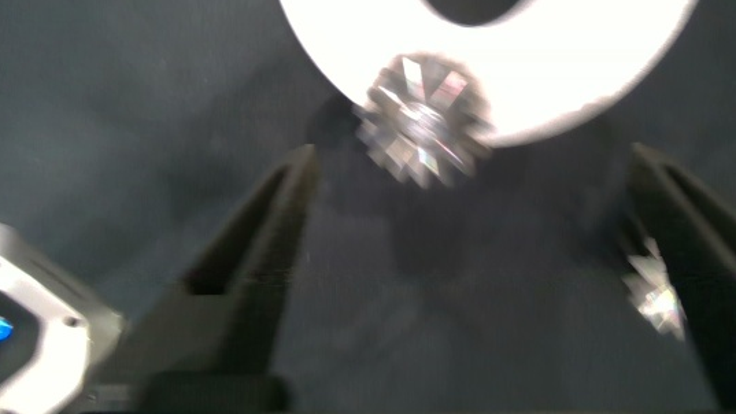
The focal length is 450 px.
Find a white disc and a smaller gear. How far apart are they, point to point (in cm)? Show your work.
White disc: at (557, 59), depth ≈ 16.0 cm
Smaller gear: at (420, 121), depth ≈ 17.0 cm
Offset in the image plane ≈ 5.4 cm
Depth offset = 17.0 - 16.0 = 1.0 cm
Straight-line distance = sqrt(offset in the image plane^2 + depth offset^2) = sqrt(5.4^2 + 1.0^2) = 5.5 cm
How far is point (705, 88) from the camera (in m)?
0.17
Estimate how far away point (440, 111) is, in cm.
16.9
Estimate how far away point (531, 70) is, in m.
0.16
